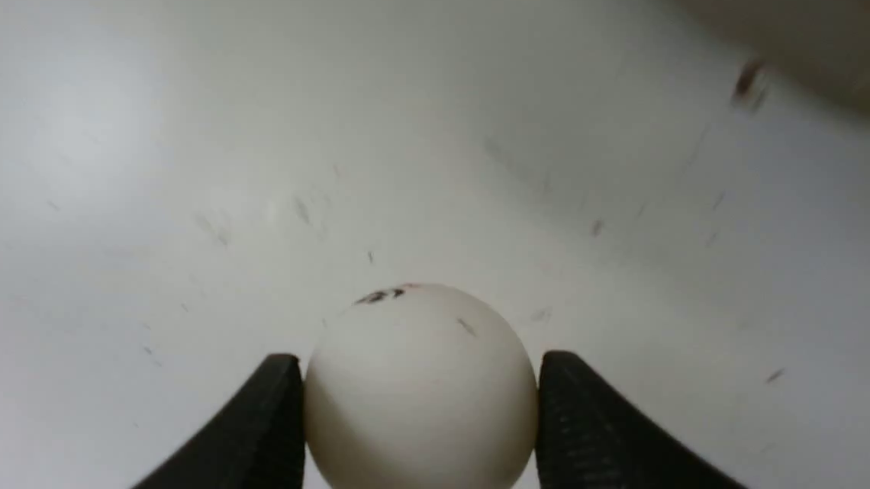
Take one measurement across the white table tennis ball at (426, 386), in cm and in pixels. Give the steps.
Real size ≈ 3.7 cm
Edges: (304, 386), (535, 386)
Apparent size = 535 - 304 = 231 px
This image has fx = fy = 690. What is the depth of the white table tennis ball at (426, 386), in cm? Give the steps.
Depth = focal length * real size / apparent size = 690 * 3.7 / 231 = 11.1 cm
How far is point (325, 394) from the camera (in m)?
0.109
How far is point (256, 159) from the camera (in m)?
0.189
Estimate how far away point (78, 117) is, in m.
0.197
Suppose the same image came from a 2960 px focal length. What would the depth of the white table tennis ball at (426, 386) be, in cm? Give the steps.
Depth = focal length * real size / apparent size = 2960 * 3.7 / 231 = 47.4 cm
